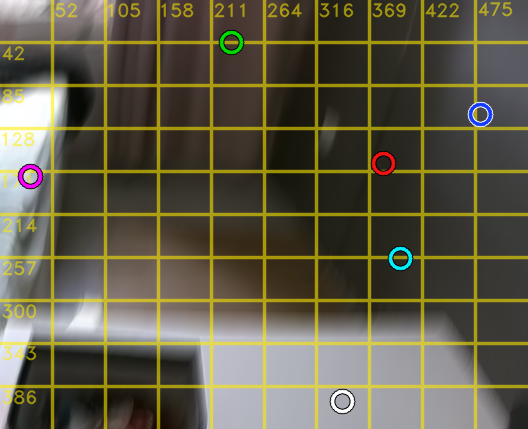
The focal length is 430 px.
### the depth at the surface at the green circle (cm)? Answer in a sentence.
The estimated depth of the surface at the green circle from the camera is 149.9 centimetres.

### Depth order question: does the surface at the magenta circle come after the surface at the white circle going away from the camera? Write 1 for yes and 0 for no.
1

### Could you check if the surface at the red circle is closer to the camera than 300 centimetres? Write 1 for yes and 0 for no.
1

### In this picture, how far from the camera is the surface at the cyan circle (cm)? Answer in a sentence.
In camera coordinates, the surface at the cyan circle has a depth of 102.8 centimetres.

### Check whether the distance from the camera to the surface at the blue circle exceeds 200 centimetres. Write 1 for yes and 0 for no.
0

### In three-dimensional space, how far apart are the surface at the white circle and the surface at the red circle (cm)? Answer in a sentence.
The surface at the white circle and the surface at the red circle are 89.2 centimetres apart.

